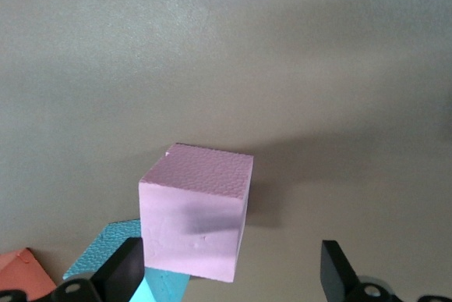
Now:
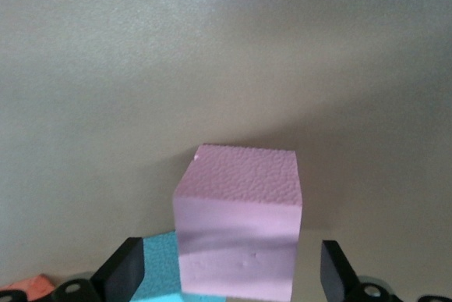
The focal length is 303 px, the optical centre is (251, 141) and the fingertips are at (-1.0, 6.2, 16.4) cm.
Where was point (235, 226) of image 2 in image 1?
[189, 212]
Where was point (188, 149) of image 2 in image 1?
[163, 146]
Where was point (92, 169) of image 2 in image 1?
[80, 157]
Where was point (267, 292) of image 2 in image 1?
[214, 270]
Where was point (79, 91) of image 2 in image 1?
[75, 89]
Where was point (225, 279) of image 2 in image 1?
[179, 257]
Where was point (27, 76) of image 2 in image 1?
[32, 73]
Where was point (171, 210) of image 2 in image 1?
[138, 195]
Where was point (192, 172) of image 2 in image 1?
[160, 165]
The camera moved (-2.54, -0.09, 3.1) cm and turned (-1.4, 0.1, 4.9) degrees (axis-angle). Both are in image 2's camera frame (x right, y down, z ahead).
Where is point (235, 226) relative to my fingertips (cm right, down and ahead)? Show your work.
In image 1: (189, 212)
Lens distortion: small
Without the rotation = (189, 212) rotated by (1.4, -0.1, -4.9) degrees = (195, 209)
Parallax in x = 195 − 235 = -40 px
Pixels from centre = 195 − 251 = -56 px
Depth = (focal length × move right − pixels from centre × move ahead) / parallax = (303 × (-2.54) − (-56) × 3.1) / (-40) = (-769.62 − (-173.6)) / (-40) = -596.02 / (-40) = 14.9 cm
Right of the camera = (x − centre x) × depth / focal length = (235 − 251) × 14.9 / 303 = -0.8 cm
Down from the camera = (y − centre y) × depth / focal length = (226 − 141) × 14.9 / 303 = 4.2 cm
Offset = (right, down, depth) − fingertips = (-0.8, 4.2, 14.9) − (-1.0, 6.2, 16.4) = (0.2, -2.0, -1.5) cm
Between the fingers? no
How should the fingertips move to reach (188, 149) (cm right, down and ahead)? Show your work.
In image 1: (163, 146)
Lens distortion: small
Without the rotation = (163, 146) rotated by (1.4, -0.1, -4.9) degrees = (163, 146)
Parallax in x = 163 − 188 = -25 px
Pixels from centre = 163 − 251 = -88 px
Depth = (focal length × move right − pixels from centre × move ahead) / parallax = (303 × (-2.54) − (-88) × 3.1) / (-25) = (-769.62 − (-272.8)) / (-25) = -496.82 / (-25) = 19.9 cm
Right of the camera = (x − centre x) × depth / focal length = (188 − 251) × 19.9 / 303 = -4.1 cm
Down from the camera = (y − centre y) × depth / focal length = (149 − 141) × 19.9 / 303 = 0.5 cm
Offset = (right, down, depth) − fingertips = (-4.1, 0.5, 19.9) − (-1.0, 6.2, 16.4) = (-3.1, -5.7, 3.5) cm
Between the fingers? no
